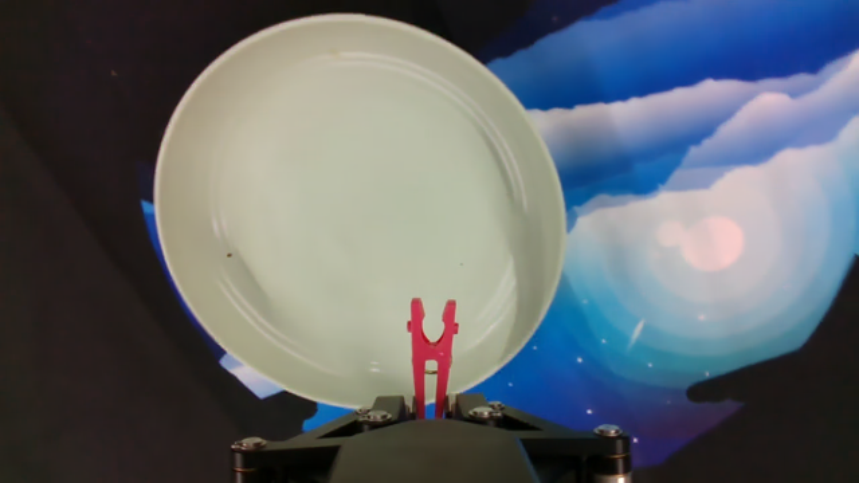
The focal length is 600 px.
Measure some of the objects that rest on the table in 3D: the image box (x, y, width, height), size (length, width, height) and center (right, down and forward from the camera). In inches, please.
1. white round plate: [156, 15, 409, 392], [7.7, 7.5, 1.1], [-1.4, -0.3, 12.1] in

